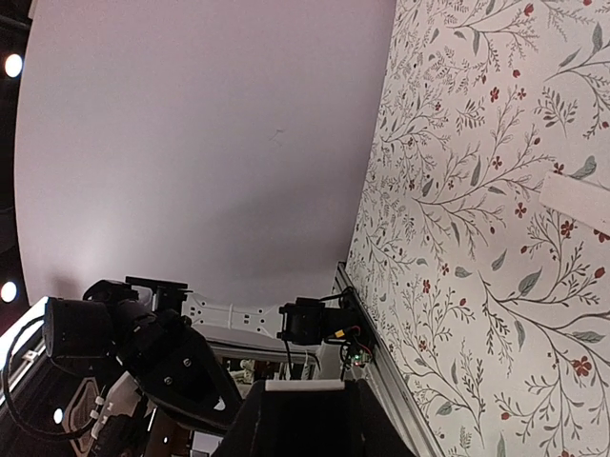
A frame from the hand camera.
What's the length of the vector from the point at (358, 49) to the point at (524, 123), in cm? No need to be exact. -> 52 cm
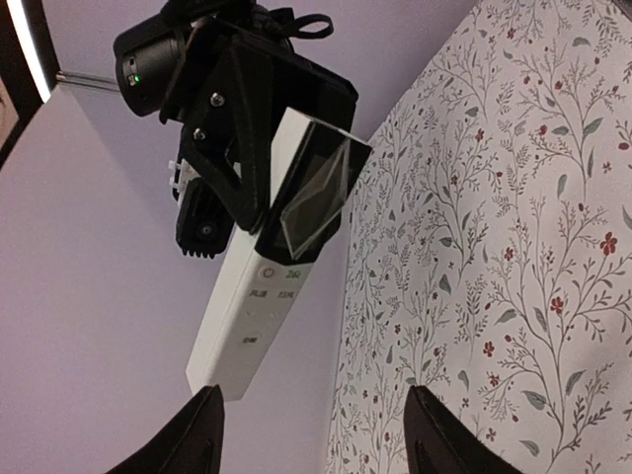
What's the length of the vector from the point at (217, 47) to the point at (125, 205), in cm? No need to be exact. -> 69 cm
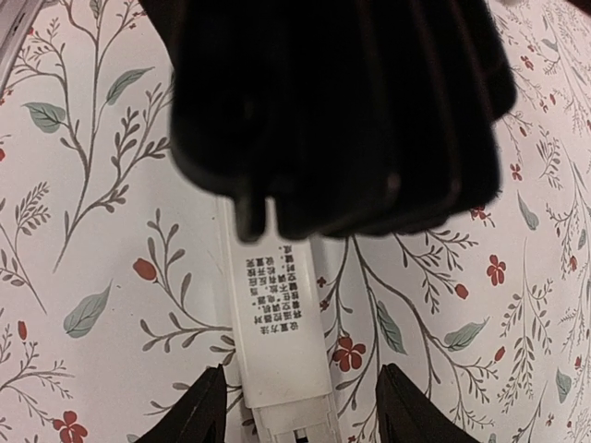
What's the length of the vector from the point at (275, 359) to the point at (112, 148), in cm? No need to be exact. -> 11 cm
